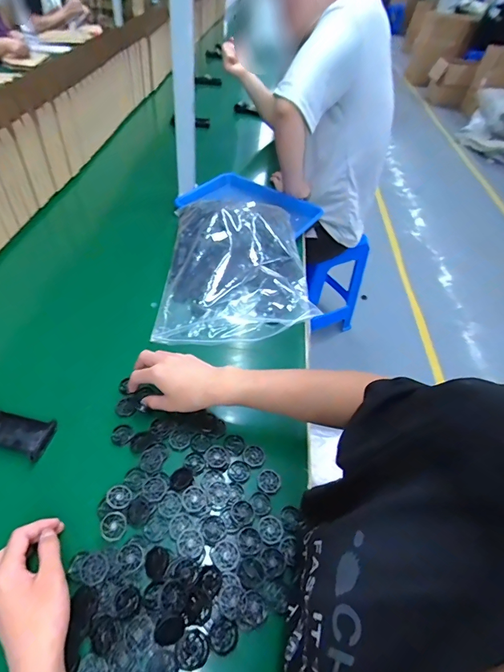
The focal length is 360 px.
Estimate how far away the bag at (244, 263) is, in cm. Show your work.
Edges: (157, 312), (318, 312)
Actual span ≈ 34.1 cm
Span in pixels = 318 − 157 = 161 px
Depth = focal length × actual span ÷ span in pixels = 360 × 34.1 ÷ 161 = 76.2 cm
